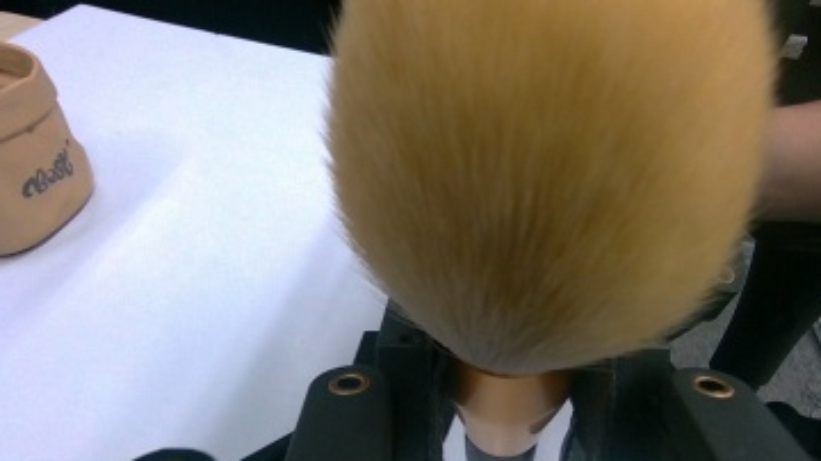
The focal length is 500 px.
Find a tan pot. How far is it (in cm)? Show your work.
Pixel: (30, 165)
Edges: (33, 55), (33, 245)
Size in pixels = 245 - 55 = 190 px
Real size: about 9.4 cm
Depth = focal length * real size / size in pixels = 500 * 9.4 / 190 = 24.7 cm
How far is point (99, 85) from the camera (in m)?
0.364
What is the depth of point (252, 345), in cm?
24.1
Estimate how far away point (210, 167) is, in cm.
32.3
